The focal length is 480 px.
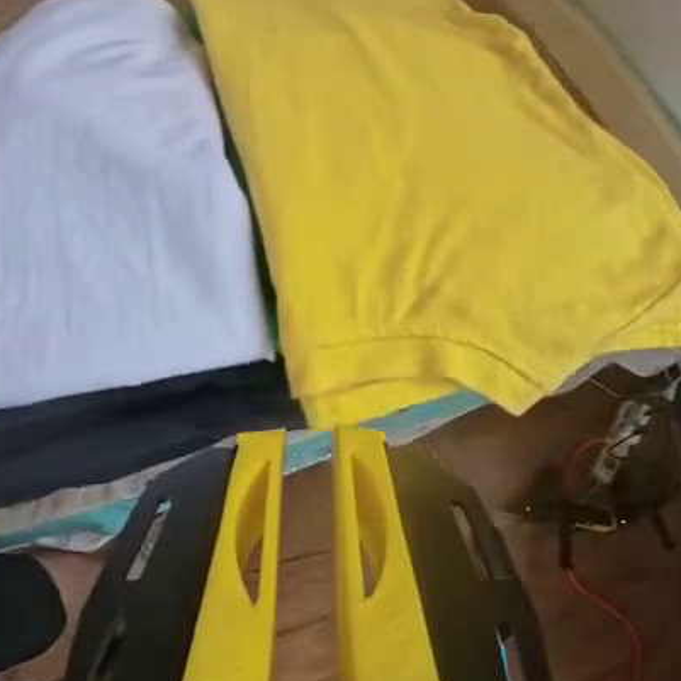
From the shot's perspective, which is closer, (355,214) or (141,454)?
(355,214)

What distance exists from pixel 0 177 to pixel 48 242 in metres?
0.060

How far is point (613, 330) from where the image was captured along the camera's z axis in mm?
249

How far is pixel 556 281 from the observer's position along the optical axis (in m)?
0.255

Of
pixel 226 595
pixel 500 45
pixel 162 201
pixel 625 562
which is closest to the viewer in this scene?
pixel 226 595

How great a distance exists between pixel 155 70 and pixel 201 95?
1.51 inches

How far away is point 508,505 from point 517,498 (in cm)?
2.7

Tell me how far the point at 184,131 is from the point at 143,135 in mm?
22

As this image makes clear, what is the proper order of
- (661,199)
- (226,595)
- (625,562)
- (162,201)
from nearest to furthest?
(226,595) → (162,201) → (661,199) → (625,562)

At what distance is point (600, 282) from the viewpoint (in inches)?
10.20

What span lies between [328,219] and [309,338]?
0.212 feet

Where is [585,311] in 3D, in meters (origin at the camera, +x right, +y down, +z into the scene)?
(0.137, -0.021, 0.252)

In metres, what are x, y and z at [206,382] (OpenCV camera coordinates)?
(-0.080, 0.024, 0.278)

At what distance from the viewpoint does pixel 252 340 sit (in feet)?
0.779

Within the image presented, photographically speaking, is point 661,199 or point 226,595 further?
point 661,199

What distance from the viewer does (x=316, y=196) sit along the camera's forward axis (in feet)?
0.815

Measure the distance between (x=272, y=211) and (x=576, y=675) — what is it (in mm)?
1229

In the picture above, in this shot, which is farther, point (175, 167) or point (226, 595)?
point (175, 167)

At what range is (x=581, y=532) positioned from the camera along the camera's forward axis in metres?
1.012

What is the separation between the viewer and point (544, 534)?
1013 millimetres

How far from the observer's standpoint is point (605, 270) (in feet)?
0.859

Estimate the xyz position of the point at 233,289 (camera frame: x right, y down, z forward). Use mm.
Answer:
(-52, -26, 231)

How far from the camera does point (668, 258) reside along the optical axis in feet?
0.883
